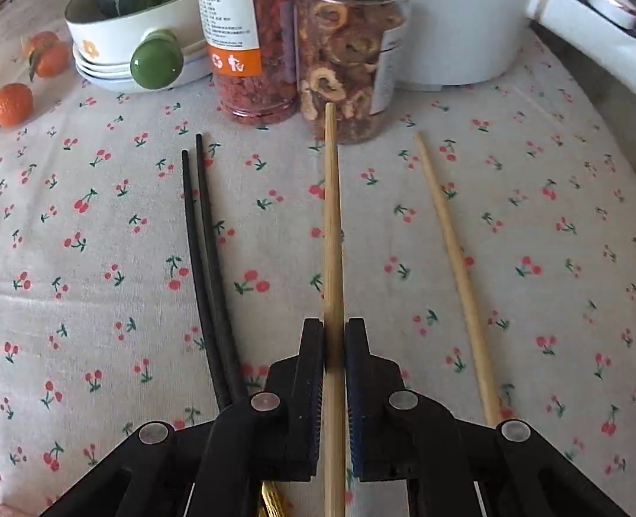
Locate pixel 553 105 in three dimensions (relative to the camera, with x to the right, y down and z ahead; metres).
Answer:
(0.202, -0.129, 0.244)

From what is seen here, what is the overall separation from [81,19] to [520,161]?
1.088 ft

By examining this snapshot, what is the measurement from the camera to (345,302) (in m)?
0.175

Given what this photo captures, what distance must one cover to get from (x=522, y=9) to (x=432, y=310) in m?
0.203

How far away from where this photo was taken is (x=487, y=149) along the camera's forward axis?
0.219 m

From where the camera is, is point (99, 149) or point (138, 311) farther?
point (99, 149)

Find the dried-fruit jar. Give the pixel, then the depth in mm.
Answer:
(352, 39), 149 mm

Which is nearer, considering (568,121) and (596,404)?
(596,404)

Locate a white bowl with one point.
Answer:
(109, 39)

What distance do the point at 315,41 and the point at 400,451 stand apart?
17.2cm

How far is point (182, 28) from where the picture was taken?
0.183 m

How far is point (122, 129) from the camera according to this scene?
0.222 meters

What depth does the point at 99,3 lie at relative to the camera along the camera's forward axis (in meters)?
0.179

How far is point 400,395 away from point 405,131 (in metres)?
0.186

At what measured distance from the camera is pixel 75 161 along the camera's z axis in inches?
8.26

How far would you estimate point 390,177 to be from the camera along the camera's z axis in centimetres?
20.7

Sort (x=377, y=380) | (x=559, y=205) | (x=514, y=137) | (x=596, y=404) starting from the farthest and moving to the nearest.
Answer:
(x=514, y=137), (x=559, y=205), (x=596, y=404), (x=377, y=380)

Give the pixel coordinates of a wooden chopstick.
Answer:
[332, 217]

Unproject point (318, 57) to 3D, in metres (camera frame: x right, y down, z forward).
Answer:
(-0.001, -0.101, 0.164)

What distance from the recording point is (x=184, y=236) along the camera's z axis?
0.188 meters
